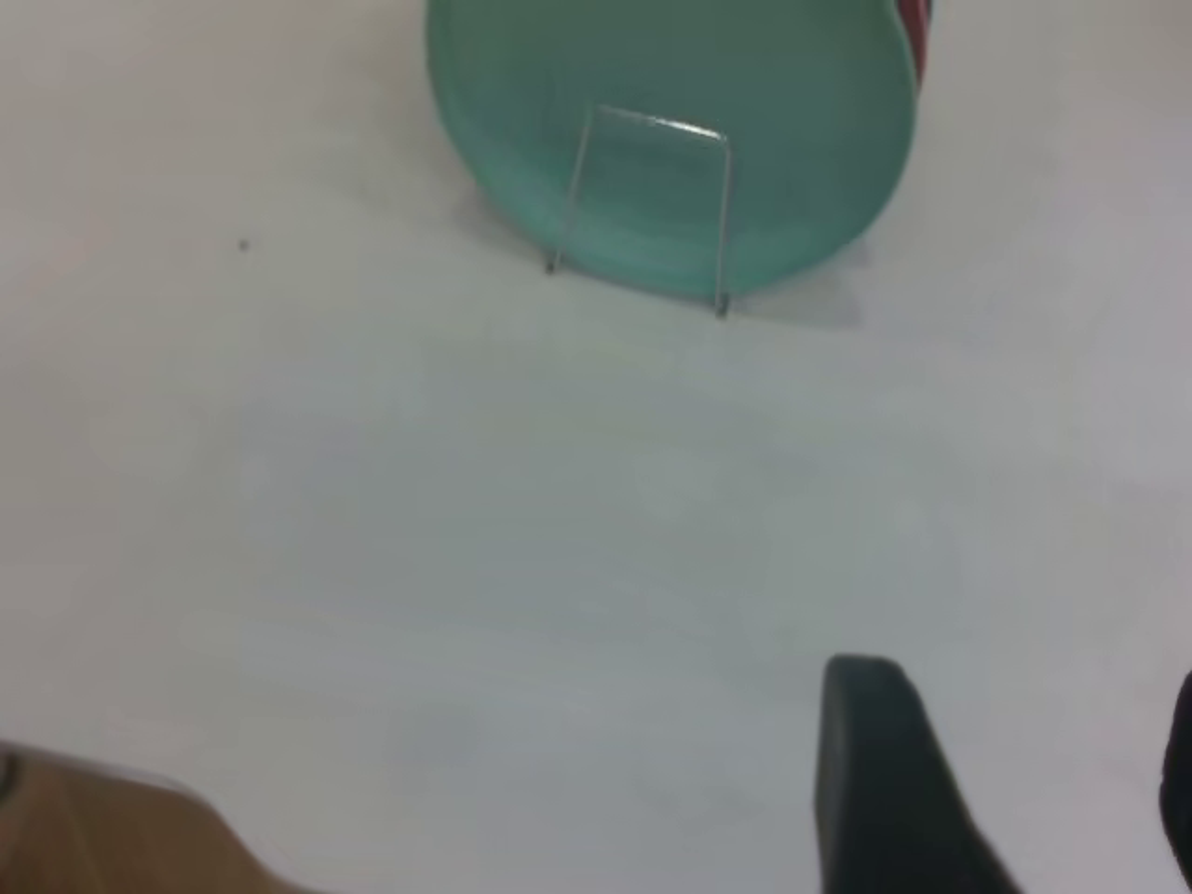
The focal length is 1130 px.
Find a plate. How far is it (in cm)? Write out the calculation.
Location: (783, 77)
Edge pixels: (460, 158), (907, 158)
Size in pixels = 907 - 460 = 447 px
Actual size ~ 20.3 cm
Depth = focal length * actual size / size in pixels = 1130 * 20.3 / 447 = 51.3 cm
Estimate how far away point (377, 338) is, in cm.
51.9
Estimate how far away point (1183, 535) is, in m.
0.49
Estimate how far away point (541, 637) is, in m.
0.45
